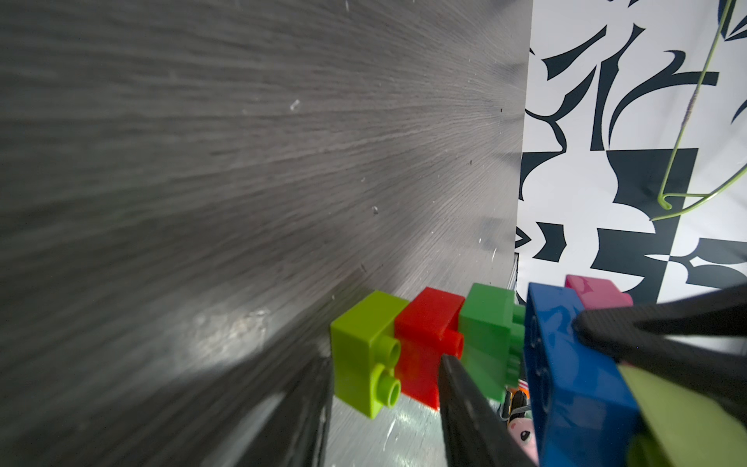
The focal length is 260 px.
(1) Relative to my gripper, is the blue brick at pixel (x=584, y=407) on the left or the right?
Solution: Right
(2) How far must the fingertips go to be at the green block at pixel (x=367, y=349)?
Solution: Approx. 14 mm
